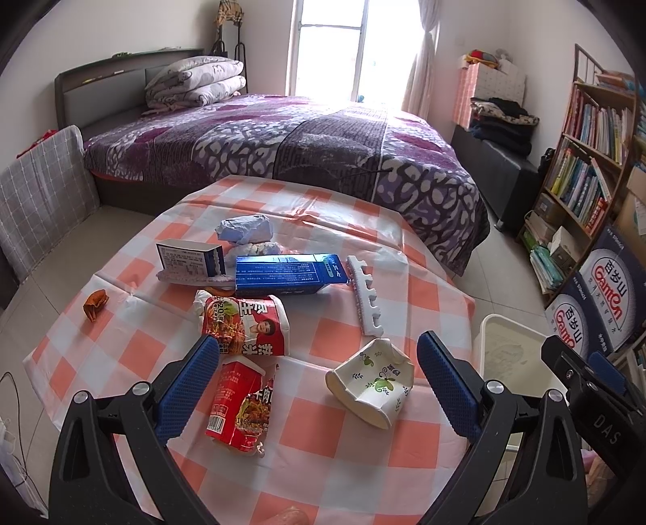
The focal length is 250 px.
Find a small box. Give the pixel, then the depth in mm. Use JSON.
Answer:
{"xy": [189, 258], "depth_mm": 314}

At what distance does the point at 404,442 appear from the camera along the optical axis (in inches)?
7.99

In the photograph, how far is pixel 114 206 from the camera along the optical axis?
0.945 m

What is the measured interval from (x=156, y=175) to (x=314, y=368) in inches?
33.10

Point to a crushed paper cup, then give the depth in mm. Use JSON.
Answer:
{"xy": [370, 384], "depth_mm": 229}

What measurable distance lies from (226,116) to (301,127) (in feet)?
1.567

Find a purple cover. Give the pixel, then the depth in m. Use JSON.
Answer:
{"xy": [307, 141], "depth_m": 0.590}

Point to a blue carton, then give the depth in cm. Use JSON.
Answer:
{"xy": [288, 274], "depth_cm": 30.5}

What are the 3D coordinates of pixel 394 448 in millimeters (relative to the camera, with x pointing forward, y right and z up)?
(198, 79, -187)

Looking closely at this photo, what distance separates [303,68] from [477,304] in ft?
8.831

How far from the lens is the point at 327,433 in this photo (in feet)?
0.687

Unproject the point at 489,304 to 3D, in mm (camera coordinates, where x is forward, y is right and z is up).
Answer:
(706, 593, -129)

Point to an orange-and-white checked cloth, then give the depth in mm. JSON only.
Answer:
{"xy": [347, 440], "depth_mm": 205}

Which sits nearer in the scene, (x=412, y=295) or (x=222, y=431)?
(x=222, y=431)

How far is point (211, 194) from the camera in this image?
51.0 cm

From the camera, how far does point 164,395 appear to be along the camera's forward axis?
0.062 meters

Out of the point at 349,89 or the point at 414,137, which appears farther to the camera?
the point at 349,89

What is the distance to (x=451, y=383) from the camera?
0.076 m

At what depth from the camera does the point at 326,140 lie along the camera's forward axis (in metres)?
0.598

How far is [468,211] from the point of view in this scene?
52.1 cm

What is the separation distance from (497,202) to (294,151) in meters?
1.163

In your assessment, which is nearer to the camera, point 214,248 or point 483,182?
point 214,248

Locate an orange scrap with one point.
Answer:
(94,302)
